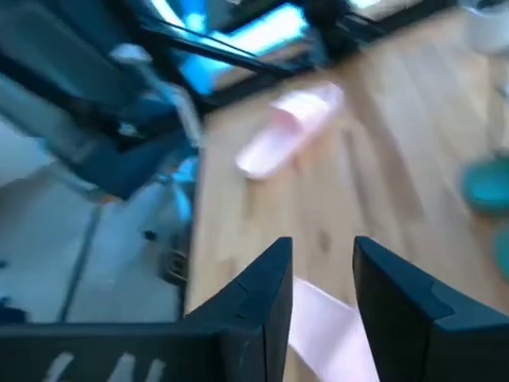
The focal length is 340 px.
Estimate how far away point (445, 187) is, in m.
0.50
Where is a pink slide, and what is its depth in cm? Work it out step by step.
Position in the image: (304, 109)
Edges: (240, 169), (332, 84)
Size in the image = sqrt((332 - 240)^2 + (169 - 84)^2) = 125 px
Real size: about 24.7 cm
Distance from the camera = focal length * real size / size in the image = 340 * 24.7 / 125 = 67.2 cm
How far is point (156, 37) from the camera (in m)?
0.70
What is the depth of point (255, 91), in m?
0.83
